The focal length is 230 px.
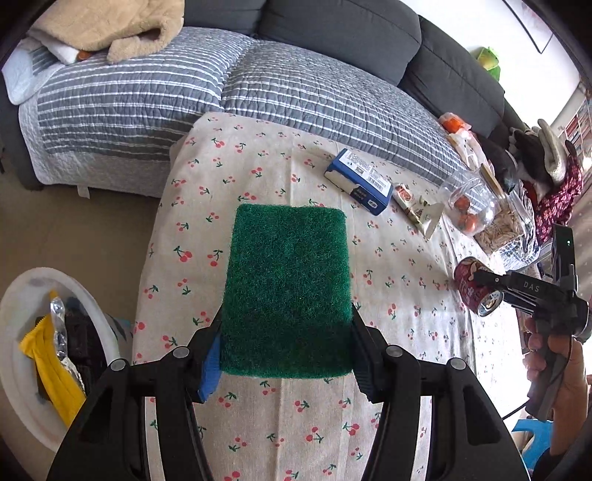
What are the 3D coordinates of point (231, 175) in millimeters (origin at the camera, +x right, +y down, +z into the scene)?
(-66, -82, 239)

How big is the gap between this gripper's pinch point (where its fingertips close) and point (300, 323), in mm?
35

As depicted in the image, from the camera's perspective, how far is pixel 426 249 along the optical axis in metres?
0.29

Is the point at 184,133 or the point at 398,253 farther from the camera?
the point at 184,133

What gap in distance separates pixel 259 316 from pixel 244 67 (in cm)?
46.3

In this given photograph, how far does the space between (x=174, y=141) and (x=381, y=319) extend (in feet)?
1.31

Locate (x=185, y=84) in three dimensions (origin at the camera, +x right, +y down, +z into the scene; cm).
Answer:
(-16.0, -25.3, 25.5)

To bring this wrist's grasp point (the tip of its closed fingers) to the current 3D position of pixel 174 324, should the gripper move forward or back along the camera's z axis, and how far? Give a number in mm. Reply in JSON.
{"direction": "forward", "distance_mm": 22}

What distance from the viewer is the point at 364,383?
0.237 feet

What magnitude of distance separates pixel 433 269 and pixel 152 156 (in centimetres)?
50.5

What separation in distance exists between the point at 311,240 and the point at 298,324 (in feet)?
0.14

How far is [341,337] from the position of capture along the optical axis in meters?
0.09

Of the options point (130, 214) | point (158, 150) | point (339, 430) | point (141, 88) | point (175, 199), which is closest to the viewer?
point (339, 430)

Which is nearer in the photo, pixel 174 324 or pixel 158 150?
pixel 174 324

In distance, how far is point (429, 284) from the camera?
0.26 metres

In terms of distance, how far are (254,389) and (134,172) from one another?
0.45 m

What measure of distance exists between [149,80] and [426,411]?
0.59 metres

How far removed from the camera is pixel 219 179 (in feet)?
0.76

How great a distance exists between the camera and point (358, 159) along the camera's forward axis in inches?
11.41

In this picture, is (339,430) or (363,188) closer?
(339,430)

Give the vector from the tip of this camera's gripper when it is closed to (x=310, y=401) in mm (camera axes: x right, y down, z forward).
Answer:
(16, 86, 22)

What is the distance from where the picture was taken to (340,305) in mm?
100

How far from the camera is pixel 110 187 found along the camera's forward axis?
1.287ft

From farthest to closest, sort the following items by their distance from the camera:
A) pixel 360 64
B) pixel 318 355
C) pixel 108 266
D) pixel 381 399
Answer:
pixel 360 64, pixel 108 266, pixel 318 355, pixel 381 399

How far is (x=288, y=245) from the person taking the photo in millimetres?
111

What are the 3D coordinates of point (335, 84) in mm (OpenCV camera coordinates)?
(91, -325, 357)

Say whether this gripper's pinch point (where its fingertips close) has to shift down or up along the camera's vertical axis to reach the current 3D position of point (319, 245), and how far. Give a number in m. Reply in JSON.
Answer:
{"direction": "up", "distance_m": 0.037}
